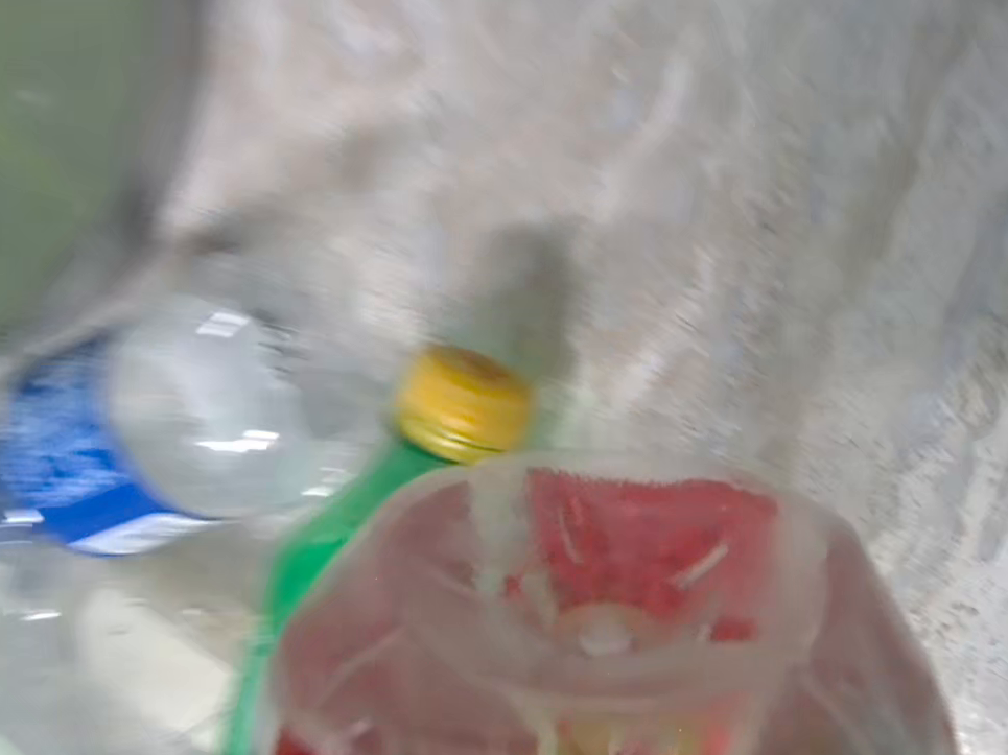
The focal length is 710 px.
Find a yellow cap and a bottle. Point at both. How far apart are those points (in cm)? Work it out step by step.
Yellow cap: pixel (461, 401), depth: about 15.4 cm
Bottle: pixel (195, 419), depth: about 16.3 cm
Gap across the image: about 6.3 cm
Depth gap = 16.3 - 15.4 = 0.9 cm
Straight-line distance = sqrt(gap across the image^2 + depth gap^2) = sqrt(6.3^2 + 0.9^2) = 6.4 cm
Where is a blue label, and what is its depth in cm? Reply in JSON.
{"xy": [56, 453], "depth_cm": 16.5}
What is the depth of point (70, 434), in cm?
16.2
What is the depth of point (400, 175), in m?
0.200
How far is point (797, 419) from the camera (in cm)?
17.8
